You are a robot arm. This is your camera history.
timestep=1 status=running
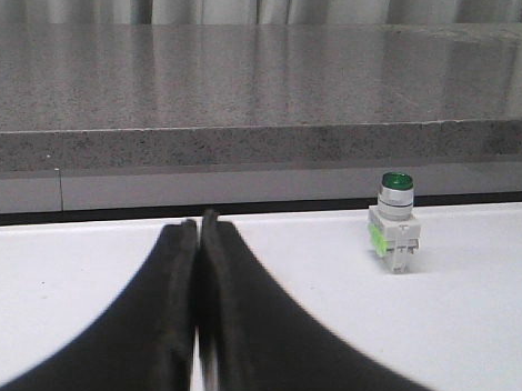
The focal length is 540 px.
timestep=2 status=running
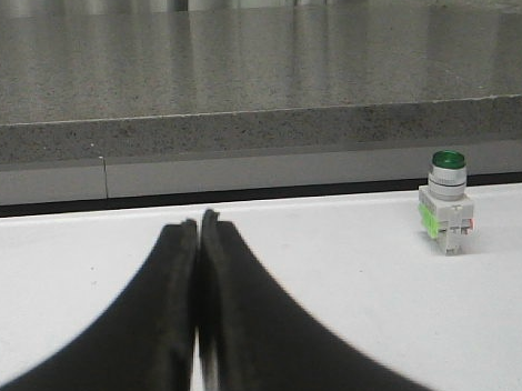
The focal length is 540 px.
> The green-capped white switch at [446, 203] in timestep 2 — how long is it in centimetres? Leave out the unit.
8.4
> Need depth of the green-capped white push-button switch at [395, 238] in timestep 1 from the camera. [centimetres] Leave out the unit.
44.6
